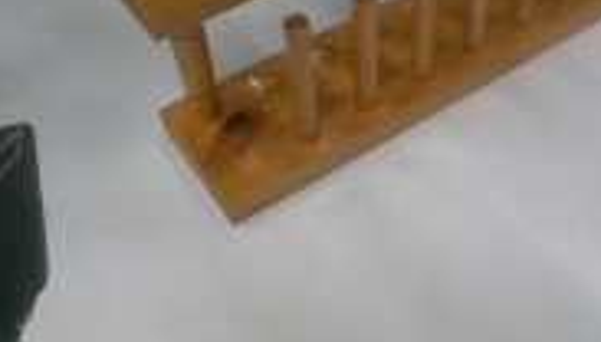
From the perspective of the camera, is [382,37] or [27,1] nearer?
[382,37]

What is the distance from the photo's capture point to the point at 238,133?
307 millimetres

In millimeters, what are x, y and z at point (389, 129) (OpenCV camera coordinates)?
(39, -18, 309)

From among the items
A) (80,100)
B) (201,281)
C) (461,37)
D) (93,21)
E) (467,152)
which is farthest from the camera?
(93,21)

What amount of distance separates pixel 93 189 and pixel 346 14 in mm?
159

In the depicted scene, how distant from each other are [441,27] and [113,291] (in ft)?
0.620

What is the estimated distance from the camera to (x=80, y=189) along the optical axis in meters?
0.315

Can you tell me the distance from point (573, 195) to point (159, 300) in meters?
0.166

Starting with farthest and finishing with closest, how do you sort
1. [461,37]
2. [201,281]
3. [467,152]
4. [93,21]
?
[93,21], [461,37], [467,152], [201,281]

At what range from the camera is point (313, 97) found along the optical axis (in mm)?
284

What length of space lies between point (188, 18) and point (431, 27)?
10.4 cm

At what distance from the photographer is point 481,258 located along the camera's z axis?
270 millimetres

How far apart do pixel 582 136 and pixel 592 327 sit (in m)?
0.091

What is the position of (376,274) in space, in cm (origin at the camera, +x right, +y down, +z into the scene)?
(2.8, 3.8, 27.0)

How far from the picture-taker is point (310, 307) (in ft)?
0.867

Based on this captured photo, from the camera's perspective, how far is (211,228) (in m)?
0.293

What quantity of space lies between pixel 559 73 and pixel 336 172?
4.68 inches

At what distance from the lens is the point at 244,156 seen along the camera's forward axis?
0.297 m

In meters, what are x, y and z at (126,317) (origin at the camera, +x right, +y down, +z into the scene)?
(-0.064, 0.053, 0.270)

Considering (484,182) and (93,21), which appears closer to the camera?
(484,182)

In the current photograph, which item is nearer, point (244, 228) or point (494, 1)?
point (244, 228)

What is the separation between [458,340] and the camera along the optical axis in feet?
0.818

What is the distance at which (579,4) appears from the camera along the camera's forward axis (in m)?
0.339
